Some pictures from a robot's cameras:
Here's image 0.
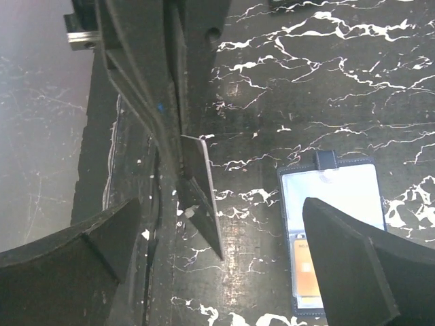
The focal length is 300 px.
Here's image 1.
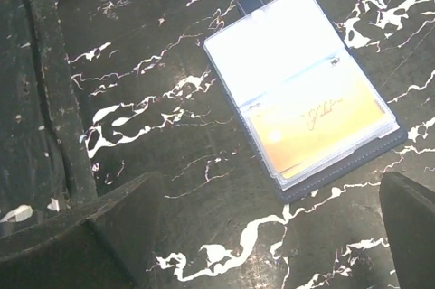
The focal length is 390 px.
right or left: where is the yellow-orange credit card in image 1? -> right
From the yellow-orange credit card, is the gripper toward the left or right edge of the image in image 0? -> left
